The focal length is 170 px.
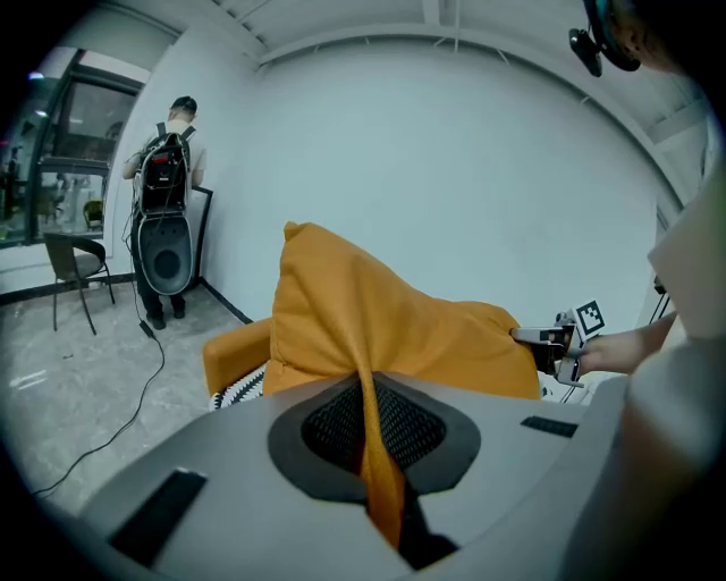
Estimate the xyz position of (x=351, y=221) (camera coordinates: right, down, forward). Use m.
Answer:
(-0.079, -0.390, 0.915)

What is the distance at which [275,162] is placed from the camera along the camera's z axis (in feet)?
3.326

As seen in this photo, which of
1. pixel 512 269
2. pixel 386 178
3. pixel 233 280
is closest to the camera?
pixel 512 269

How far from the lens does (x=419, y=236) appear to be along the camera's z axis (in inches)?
32.48

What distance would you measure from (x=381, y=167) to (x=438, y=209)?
395mm

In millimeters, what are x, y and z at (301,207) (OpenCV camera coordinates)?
(-409, -540, 991)

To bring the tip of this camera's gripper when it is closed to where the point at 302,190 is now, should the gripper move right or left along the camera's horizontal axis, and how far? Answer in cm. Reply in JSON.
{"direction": "left", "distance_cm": 41.6}

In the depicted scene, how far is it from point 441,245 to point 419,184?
347 millimetres

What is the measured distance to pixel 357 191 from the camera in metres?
0.882

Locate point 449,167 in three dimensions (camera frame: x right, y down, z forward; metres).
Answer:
(0.443, -0.650, 0.724)

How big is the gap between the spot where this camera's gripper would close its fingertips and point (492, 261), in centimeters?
91.0

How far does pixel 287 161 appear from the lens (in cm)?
98.5

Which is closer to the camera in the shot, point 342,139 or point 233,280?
point 342,139

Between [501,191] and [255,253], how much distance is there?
5.242ft

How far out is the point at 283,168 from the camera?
39.38 inches

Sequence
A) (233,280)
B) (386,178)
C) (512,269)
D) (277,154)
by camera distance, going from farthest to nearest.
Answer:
(233,280), (277,154), (386,178), (512,269)

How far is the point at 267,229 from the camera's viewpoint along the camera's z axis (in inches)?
42.39

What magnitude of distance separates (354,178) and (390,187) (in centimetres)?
22.5

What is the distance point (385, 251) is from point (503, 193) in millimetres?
705

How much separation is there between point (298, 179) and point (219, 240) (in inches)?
38.20

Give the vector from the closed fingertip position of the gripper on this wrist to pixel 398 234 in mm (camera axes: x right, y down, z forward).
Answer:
(167, -350, 743)

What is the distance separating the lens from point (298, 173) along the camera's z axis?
0.970 m

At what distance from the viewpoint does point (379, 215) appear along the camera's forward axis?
86.8 centimetres

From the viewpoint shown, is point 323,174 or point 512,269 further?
point 323,174

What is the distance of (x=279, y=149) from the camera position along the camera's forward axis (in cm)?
99.0
